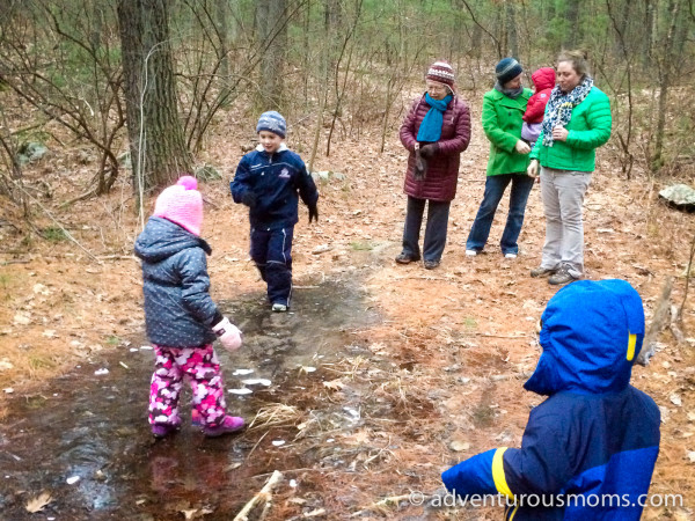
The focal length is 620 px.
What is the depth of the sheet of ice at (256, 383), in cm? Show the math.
Opposite edges: (241, 381), (271, 383)
Physical size ~ 22.5 cm
Size in the image = sqrt((271 - 241)**2 + (383 - 381)**2) = 30 px
Depth = focal length * physical size / size in the image = 620 * 22.5 / 30 = 465.0 cm
